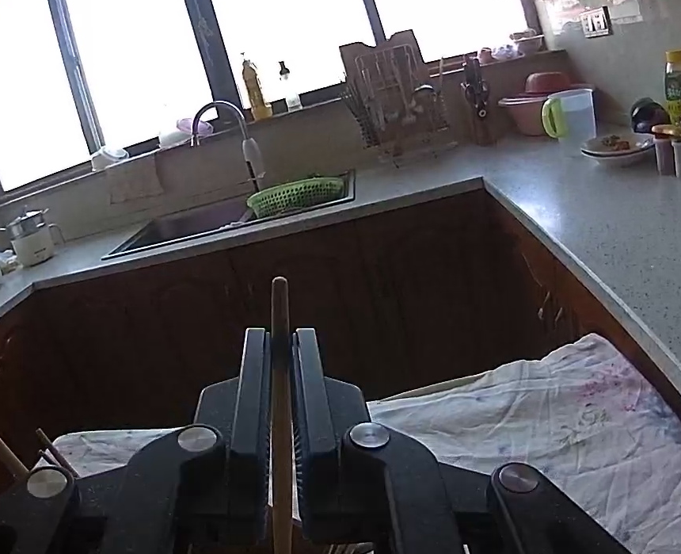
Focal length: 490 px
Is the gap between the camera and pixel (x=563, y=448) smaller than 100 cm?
yes
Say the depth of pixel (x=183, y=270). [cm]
~132.6 cm
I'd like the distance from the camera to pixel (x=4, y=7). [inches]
~64.8 in
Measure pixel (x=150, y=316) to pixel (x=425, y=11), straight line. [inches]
~58.9 in
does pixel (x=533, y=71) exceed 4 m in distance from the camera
no
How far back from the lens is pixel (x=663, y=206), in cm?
~71.1 cm
